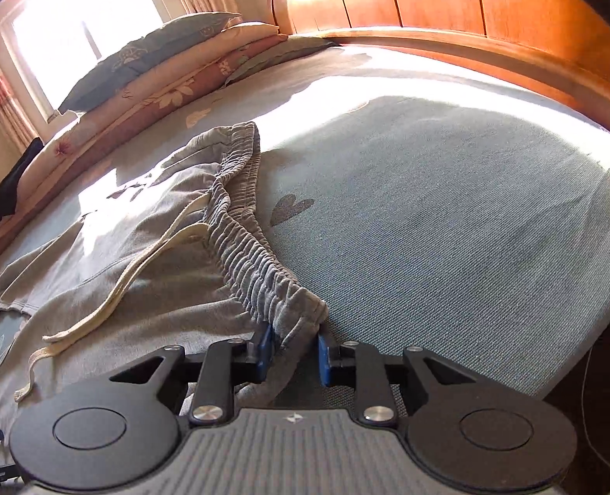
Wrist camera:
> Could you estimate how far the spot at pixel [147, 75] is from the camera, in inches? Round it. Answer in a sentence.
Measured from the camera, the spot at pixel [147, 75] is 30 inches away.
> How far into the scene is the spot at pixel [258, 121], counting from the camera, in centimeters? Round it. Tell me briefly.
The depth of the spot at pixel [258, 121] is 44 centimeters.
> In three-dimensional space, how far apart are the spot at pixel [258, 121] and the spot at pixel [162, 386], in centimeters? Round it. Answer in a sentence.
The distance of the spot at pixel [258, 121] from the spot at pixel [162, 386] is about 46 centimeters.
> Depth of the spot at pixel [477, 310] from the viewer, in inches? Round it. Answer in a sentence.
The estimated depth of the spot at pixel [477, 310] from the camera is 5 inches.
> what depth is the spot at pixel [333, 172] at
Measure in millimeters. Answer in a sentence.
Looking through the camera, the spot at pixel [333, 172] is about 268 millimeters away.
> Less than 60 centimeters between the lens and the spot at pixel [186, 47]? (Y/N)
N
